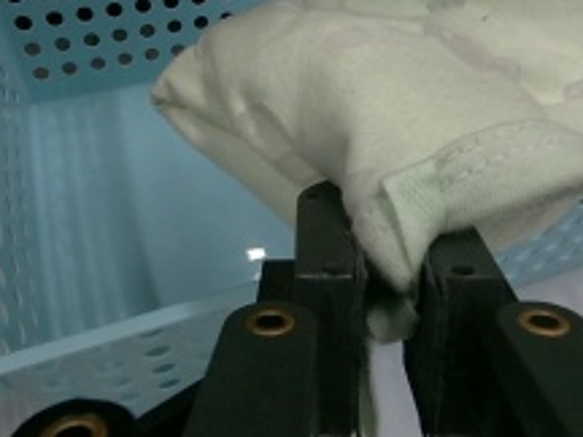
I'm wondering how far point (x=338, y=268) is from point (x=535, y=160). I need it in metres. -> 0.035
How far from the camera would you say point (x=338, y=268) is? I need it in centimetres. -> 8.1
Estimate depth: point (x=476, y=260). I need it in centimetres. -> 8.2
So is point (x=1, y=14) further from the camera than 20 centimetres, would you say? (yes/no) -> yes
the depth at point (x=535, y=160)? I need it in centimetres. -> 8.7
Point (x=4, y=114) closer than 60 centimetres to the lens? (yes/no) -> yes
